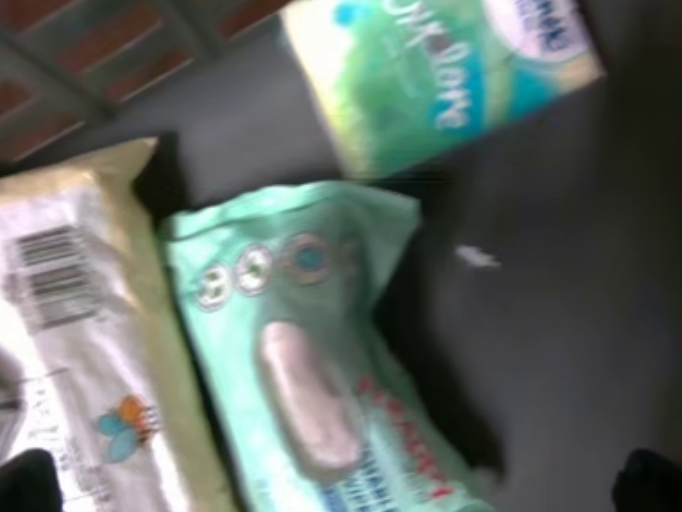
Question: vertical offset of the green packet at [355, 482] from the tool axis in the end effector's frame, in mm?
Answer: down 44 mm

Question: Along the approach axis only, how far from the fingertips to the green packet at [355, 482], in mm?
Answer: 44 mm

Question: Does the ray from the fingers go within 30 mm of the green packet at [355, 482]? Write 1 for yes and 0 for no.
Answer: 0

